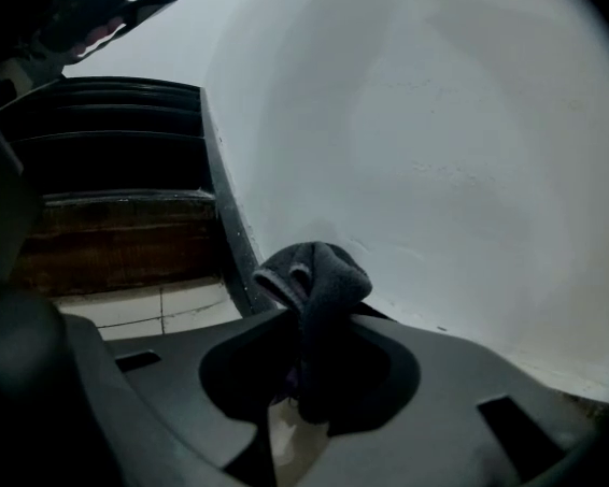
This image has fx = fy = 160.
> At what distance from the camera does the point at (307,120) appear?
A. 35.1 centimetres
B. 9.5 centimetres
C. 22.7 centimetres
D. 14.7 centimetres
D. 14.7 centimetres
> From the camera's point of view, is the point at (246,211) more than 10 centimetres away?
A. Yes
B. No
A. Yes
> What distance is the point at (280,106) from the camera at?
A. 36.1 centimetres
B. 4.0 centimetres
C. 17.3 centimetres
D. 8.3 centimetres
C. 17.3 centimetres
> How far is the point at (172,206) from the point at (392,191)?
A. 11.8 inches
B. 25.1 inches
A. 11.8 inches
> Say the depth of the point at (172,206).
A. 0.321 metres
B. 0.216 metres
B. 0.216 metres
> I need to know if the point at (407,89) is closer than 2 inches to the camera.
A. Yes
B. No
B. No
